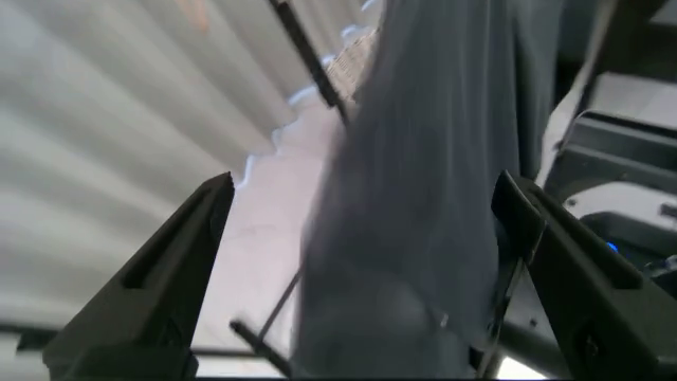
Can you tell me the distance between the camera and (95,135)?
0.99m

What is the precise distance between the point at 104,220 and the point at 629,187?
129.4cm

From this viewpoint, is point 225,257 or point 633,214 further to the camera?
point 225,257

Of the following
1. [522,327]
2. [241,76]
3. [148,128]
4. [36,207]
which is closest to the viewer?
[522,327]

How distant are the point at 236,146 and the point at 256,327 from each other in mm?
715

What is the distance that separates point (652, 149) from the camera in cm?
33.9

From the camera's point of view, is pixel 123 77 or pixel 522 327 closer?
pixel 522 327

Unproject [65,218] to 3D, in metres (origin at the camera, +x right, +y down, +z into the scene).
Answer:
(-0.805, 0.076, 1.009)

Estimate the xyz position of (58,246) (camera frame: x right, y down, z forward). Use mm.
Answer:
(-839, 160, 1028)

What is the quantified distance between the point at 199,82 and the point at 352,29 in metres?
0.87

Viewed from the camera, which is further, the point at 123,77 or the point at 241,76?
the point at 241,76

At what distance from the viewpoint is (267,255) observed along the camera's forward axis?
129.1cm

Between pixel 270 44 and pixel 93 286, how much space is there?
42.32 inches

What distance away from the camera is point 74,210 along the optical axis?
40.19 inches

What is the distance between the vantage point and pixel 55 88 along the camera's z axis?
0.88 meters

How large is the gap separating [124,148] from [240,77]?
471mm

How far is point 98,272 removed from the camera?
3.789ft

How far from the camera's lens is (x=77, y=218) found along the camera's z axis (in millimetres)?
1038

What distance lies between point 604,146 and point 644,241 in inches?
4.05

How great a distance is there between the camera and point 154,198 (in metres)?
1.22

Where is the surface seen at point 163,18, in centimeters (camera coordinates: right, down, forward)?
(-51.0, -51.4, 100.4)

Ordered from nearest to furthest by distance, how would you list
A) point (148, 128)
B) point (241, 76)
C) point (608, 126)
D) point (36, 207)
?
1. point (608, 126)
2. point (36, 207)
3. point (148, 128)
4. point (241, 76)

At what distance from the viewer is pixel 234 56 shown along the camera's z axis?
1227 millimetres
